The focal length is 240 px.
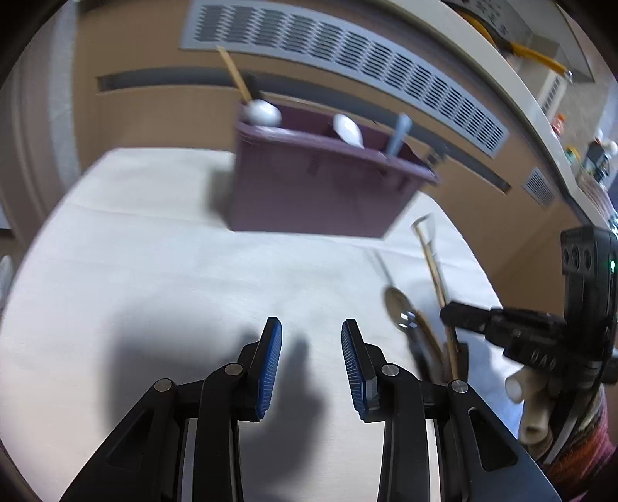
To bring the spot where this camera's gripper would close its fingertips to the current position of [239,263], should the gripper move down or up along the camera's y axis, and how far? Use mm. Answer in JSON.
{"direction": "up", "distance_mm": 32}

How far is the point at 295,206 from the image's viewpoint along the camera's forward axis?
0.202 m

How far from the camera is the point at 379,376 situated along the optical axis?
0.243ft

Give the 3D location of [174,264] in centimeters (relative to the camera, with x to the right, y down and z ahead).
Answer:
(-10.7, 0.3, 16.7)

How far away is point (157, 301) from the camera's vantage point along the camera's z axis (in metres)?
0.143

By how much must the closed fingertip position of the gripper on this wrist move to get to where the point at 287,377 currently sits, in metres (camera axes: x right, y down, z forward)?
(-0.014, 0.042, 0.012)

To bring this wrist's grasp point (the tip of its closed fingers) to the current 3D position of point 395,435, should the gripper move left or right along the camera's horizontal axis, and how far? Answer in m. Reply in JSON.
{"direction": "right", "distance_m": 0.023}

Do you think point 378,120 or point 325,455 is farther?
point 378,120

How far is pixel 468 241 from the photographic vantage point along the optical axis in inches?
22.70

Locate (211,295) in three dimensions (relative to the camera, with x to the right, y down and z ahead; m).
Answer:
(-0.072, 0.026, 0.162)

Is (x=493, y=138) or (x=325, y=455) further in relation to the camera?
(x=493, y=138)

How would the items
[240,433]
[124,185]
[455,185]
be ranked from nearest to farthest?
[240,433] → [124,185] → [455,185]

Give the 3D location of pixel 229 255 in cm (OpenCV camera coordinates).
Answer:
(-6.7, -0.5, 19.1)

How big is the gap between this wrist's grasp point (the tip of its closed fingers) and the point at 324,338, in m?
0.046

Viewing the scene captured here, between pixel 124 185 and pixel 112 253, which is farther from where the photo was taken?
pixel 124 185

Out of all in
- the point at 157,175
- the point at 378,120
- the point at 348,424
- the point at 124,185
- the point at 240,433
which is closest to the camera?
the point at 240,433

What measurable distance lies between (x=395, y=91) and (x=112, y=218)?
390mm

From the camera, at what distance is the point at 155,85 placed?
0.205m

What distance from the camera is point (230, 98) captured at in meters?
0.252

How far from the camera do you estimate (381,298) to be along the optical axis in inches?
8.35

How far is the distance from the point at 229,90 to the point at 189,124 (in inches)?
3.01

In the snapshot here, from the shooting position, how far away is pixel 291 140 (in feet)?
0.459

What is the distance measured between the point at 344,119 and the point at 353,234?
0.405 ft

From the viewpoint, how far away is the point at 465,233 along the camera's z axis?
21.42 inches

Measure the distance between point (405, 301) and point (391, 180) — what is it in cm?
11.6

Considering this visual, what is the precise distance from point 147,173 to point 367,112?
31.5 centimetres

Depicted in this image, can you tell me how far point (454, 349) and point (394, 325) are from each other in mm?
60
